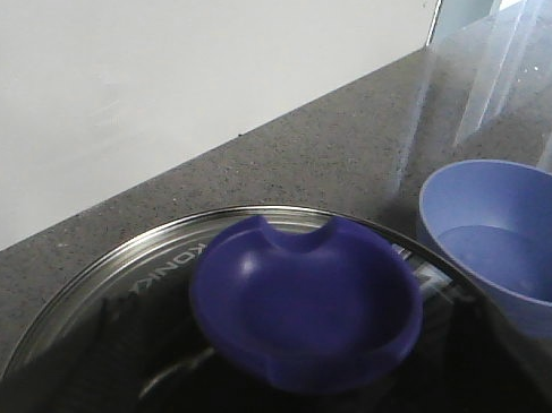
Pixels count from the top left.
- Which is closer to where the photo was taken from, the blue lid knob at (305, 300) or the surface at (439, 134)?
= blue lid knob at (305, 300)
- is the surface at (98, 45) more distant from the lens than the surface at (130, 126)
Write 1 for yes and 0 for no.
= 0
- How far does the camera sit from the surface at (253, 349)? I need it in centimetres. Just the number.
= 13.5
- The surface at (466, 218): less than 100 cm from camera? Write 1 for yes and 0 for no.
= 1
